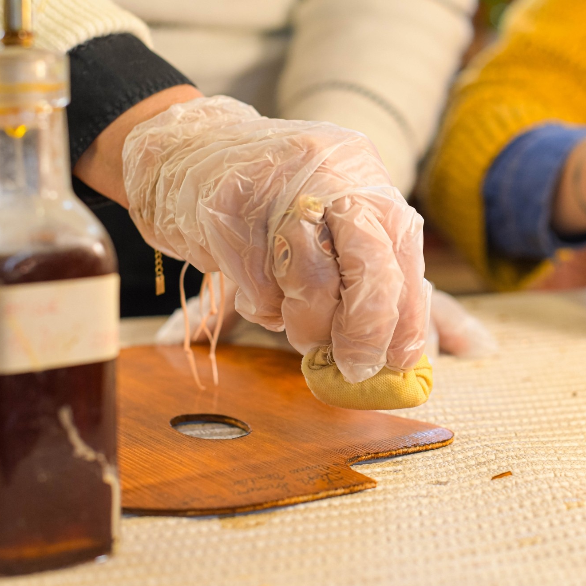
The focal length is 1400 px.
From the varnish bottle at pixel (22, 322) to the black sleeve cuff at pixel (109, 89) it is 191 mm.
The image puts the bottle label at a depth of 479 mm.
The varnish bottle at pixel (22, 322) sits 475 mm from the camera.
Judging by eye, the black sleeve cuff at pixel (109, 89) is 639 mm from the camera.
The distance between the lens and point (49, 279) is 479 mm.
distance from point (49, 279) to point (121, 82) is roughly 184 mm
The scene depth at point (403, 463) is 620 mm.
